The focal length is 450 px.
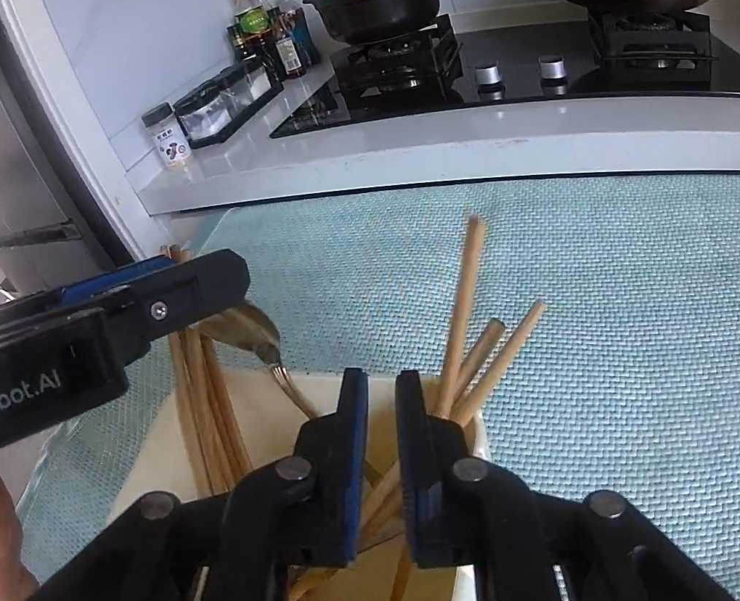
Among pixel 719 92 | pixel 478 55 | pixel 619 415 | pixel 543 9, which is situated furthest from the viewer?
pixel 543 9

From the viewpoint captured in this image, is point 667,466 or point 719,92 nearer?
point 667,466

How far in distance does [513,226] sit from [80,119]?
25.60 inches

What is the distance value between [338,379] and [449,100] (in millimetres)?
475

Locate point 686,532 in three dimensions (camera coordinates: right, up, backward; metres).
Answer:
(0.182, -0.141, -0.186)

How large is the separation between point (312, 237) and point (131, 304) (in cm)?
41.0

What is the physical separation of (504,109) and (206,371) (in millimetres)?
449

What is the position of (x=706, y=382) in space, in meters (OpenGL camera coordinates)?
(0.234, -0.063, -0.243)

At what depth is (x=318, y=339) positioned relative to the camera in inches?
15.57

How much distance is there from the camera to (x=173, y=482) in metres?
0.200

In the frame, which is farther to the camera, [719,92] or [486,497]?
[719,92]

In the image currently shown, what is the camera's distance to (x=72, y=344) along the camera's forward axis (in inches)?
2.99

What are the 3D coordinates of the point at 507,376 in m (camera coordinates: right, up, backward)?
(0.098, -0.056, -0.308)

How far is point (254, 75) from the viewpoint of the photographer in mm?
796

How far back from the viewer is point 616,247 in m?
0.355

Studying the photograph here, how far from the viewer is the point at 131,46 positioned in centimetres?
62.4

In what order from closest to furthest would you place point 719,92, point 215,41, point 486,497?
point 486,497, point 719,92, point 215,41

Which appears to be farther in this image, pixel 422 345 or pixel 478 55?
pixel 478 55

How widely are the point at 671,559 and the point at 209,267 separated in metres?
0.137

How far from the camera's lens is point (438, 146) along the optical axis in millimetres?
466

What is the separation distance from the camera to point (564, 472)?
24.6 cm

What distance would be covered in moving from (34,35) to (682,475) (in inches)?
35.05

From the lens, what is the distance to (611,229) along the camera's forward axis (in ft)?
1.213
